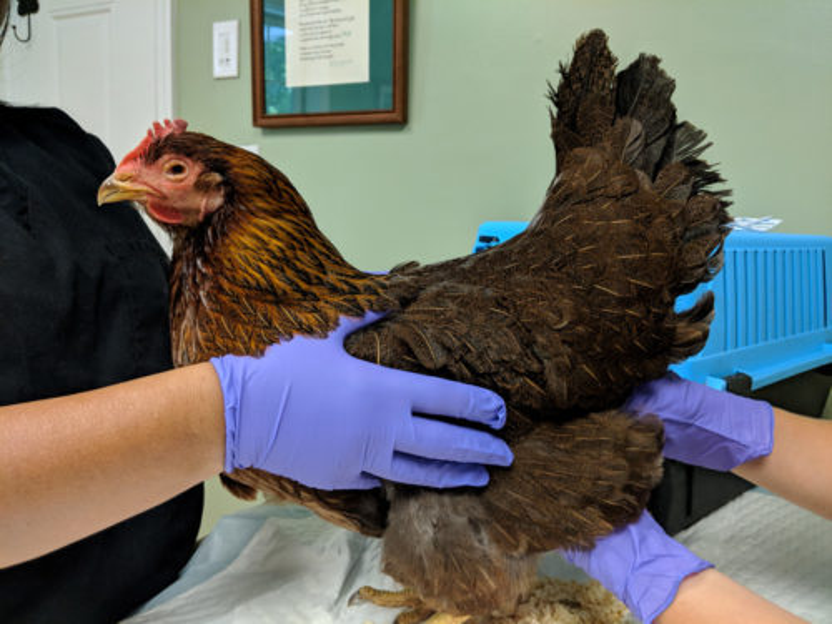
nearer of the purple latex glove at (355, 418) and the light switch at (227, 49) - the purple latex glove
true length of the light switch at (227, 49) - 11 cm
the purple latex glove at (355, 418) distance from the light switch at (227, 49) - 105 cm
